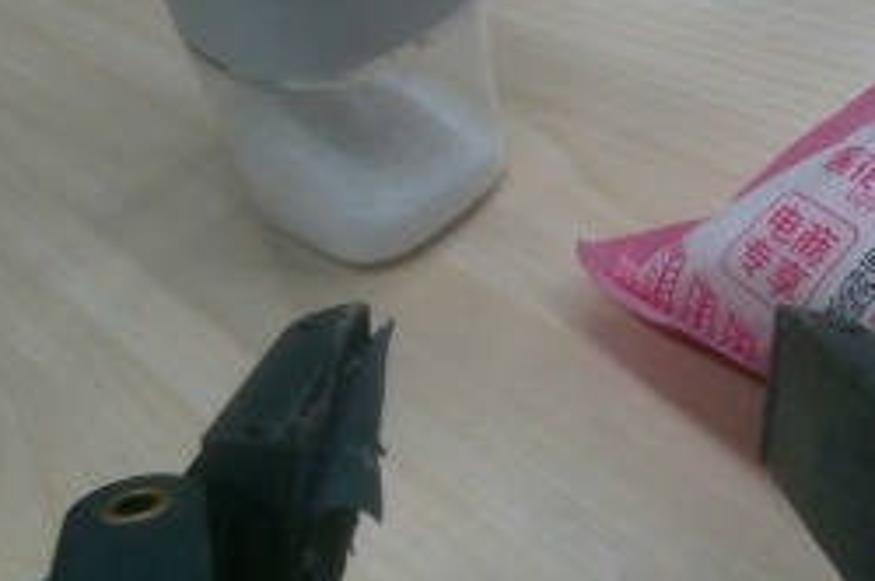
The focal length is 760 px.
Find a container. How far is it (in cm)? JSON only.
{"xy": [337, 96], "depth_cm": 19.0}
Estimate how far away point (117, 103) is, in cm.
31.4
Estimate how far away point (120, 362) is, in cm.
21.9
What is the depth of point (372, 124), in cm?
20.3
